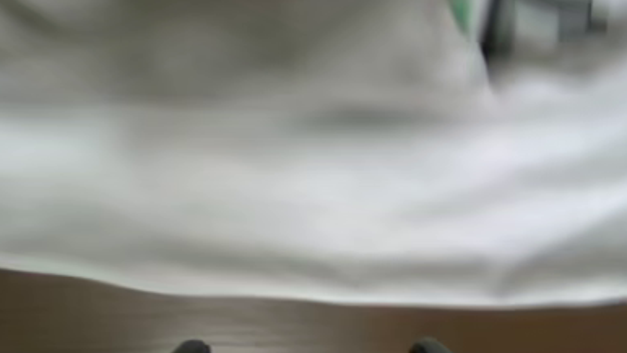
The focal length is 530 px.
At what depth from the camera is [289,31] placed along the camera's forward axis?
170 mm

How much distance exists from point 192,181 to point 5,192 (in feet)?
0.18

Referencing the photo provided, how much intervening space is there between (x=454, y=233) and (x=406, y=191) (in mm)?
25

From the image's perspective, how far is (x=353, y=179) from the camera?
182mm

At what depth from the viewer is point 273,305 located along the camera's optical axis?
185 mm

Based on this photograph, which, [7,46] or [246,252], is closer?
[7,46]

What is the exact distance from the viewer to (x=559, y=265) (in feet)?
0.68

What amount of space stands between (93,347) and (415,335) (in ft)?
0.38

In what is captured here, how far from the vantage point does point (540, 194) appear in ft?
0.65

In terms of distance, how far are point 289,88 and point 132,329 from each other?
95 mm

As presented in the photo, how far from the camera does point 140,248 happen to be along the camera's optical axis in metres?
0.17

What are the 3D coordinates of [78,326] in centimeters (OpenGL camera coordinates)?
(-7.7, -4.9, -17.1)

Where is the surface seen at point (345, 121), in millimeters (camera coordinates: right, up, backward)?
(11, 18, -178)

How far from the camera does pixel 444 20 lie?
0.592 ft

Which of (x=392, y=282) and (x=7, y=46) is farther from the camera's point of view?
(x=392, y=282)

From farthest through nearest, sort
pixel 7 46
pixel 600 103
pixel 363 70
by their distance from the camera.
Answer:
pixel 600 103
pixel 363 70
pixel 7 46

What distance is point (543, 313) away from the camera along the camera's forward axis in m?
0.21

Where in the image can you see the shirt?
[276,130]
